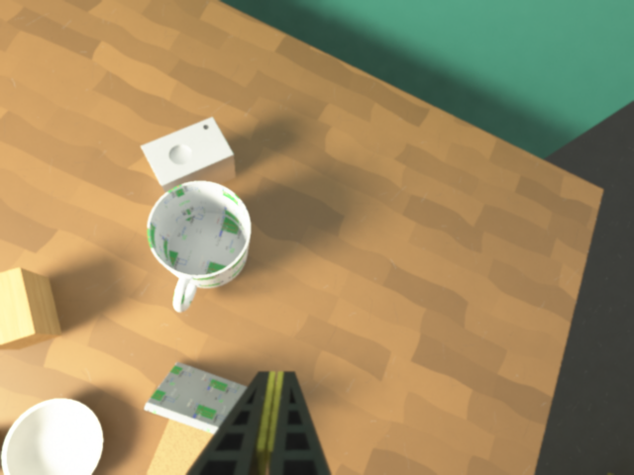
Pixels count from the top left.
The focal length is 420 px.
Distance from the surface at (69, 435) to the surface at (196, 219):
25.7 cm
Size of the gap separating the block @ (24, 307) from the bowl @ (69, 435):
6.1 cm
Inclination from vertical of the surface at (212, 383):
25 deg
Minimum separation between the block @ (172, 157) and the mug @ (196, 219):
2.1 cm
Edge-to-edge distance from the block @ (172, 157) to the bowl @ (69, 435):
22.7 cm
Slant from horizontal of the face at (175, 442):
0 deg
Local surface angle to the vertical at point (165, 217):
2 deg
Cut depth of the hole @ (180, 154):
0.6 cm
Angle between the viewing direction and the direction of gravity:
17 deg
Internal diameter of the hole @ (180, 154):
2.4 cm
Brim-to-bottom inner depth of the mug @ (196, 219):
8.6 cm
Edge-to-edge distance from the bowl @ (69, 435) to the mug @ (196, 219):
12.6 cm
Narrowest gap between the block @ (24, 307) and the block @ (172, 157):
15.3 cm
